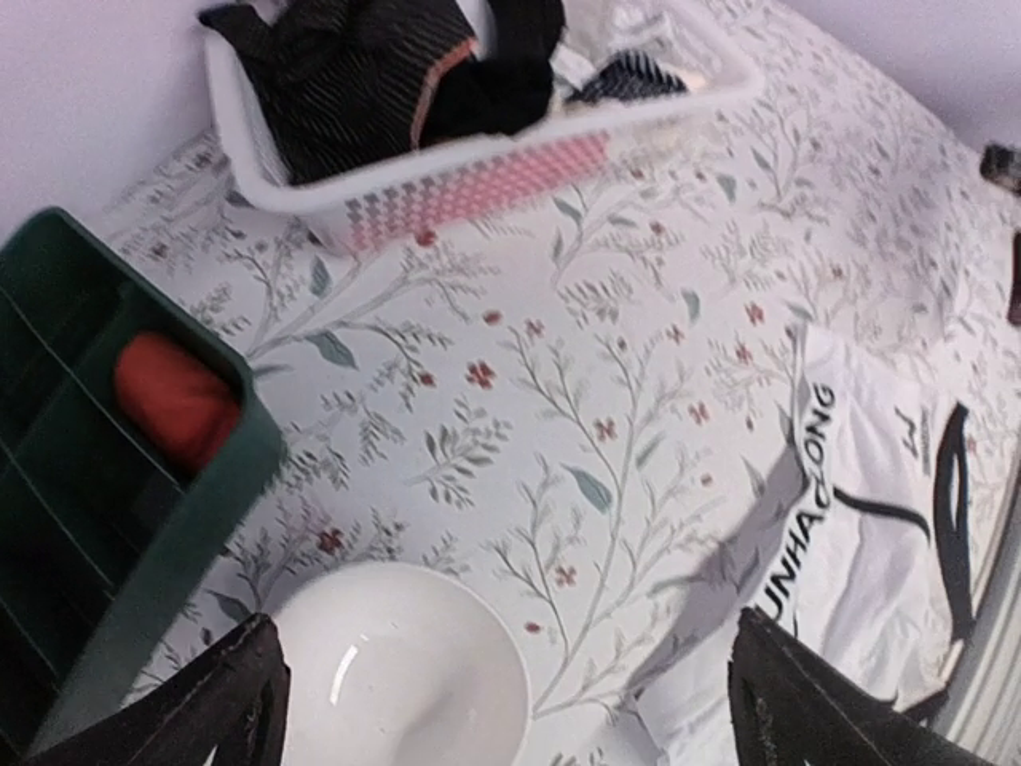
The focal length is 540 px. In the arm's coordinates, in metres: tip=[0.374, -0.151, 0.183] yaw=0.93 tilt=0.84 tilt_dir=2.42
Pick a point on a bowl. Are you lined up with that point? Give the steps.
Bowl: at (409, 677)
Going straight down, the gripper lands at: (481, 618)
Offset right in the image ≈ -0.033 m
Offset up in the image ≈ -0.033 m
Image right, in the arm's axes = (cos(yaw), sin(yaw)) = (cos(0.93), sin(0.93)) = (0.598, 0.802)
Image up, in the arm's axes = (-sin(yaw), cos(yaw)) = (-0.802, 0.598)
Move = offset right * image right + offset up * image up = -0.033 * (0.598, 0.802) + (-0.033) * (-0.802, 0.598) = (0.007, -0.046) m
Goal = tip + move = (0.374, -0.151) + (0.007, -0.046) = (0.381, -0.197) m
Length of the move = sqrt(0.007^2 + (-0.046)^2) = 0.047 m
Lined up (within 0.02 m)? 0.047 >= 0.02, so no
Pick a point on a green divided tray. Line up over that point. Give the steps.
Green divided tray: at (112, 535)
Going straight down, the gripper lands at: (481, 618)
Offset right in the image ≈ -0.209 m
Offset up in the image ≈ 0.023 m
Image right, in the arm's axes = (cos(yaw), sin(yaw)) = (cos(0.93), sin(0.93)) = (0.598, 0.802)
Image up, in the arm's axes = (-sin(yaw), cos(yaw)) = (-0.802, 0.598)
Move = offset right * image right + offset up * image up = -0.209 * (0.598, 0.802) + 0.023 * (-0.802, 0.598) = (-0.143, -0.154) m
Goal = tip + move = (0.374, -0.151) + (-0.143, -0.154) = (0.231, -0.305) m
Length of the move = sqrt((-0.143)^2 + (-0.154)^2) = 0.210 m
Lined up already (within 0.02 m)? 0.210 >= 0.02, so no
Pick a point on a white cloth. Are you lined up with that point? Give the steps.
White cloth: at (878, 517)
Going straight down, the gripper lands at: (481, 618)
Offset right in the image ≈ 0.261 m
Offset up in the image ≈ 0.038 m
Image right, in the arm's axes = (cos(yaw), sin(yaw)) = (cos(0.93), sin(0.93)) = (0.598, 0.802)
Image up, in the arm's axes = (-sin(yaw), cos(yaw)) = (-0.802, 0.598)
Move = offset right * image right + offset up * image up = 0.261 * (0.598, 0.802) + 0.038 * (-0.802, 0.598) = (0.126, 0.232) m
Goal = tip + move = (0.374, -0.151) + (0.126, 0.232) = (0.500, 0.081) m
Length of the move = sqrt(0.126^2 + 0.232^2) = 0.264 m
Lined up (within 0.02 m)? 0.264 >= 0.02, so no
